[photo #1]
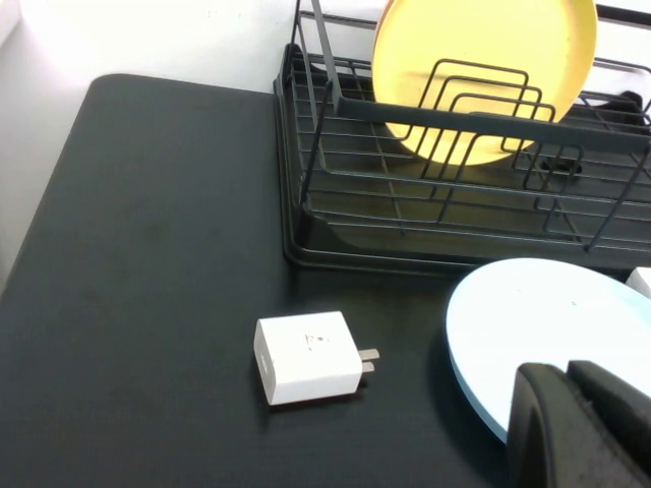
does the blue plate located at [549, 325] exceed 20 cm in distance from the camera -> Yes.
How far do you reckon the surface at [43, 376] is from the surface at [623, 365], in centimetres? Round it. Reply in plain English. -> The straight-line distance between the surface at [43, 376] and the surface at [623, 365] is 38 cm.
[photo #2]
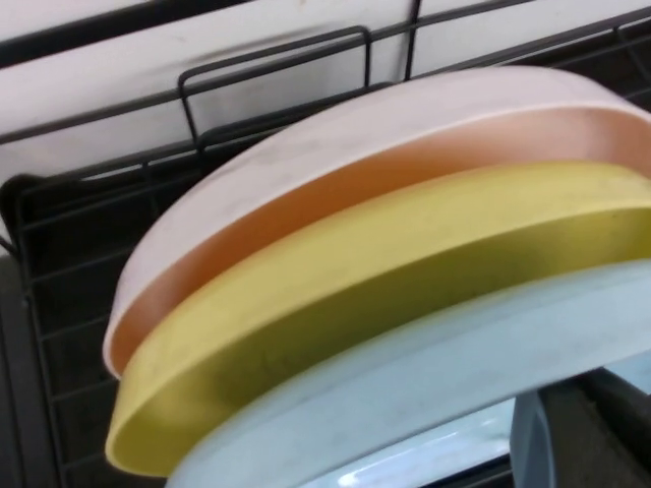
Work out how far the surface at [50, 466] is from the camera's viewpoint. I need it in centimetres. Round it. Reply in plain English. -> The picture puts the surface at [50, 466] at a depth of 31 cm.
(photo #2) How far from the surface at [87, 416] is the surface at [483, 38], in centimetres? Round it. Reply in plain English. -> The segment joining the surface at [483, 38] and the surface at [87, 416] has a length of 30 cm.
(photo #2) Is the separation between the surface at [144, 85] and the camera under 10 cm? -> No.
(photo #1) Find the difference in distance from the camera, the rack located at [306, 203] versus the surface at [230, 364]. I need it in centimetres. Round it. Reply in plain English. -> Compared with the surface at [230, 364], the rack located at [306, 203] is farther from the lens by 8 cm.
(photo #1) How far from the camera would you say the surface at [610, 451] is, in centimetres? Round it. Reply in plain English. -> In camera coordinates, the surface at [610, 451] has a depth of 8 cm.
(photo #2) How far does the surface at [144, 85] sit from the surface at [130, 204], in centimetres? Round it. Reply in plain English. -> A string stretched from the surface at [130, 204] to the surface at [144, 85] would measure 7 cm.
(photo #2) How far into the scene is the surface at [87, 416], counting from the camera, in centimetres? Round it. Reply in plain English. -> The camera is separated from the surface at [87, 416] by 30 cm.
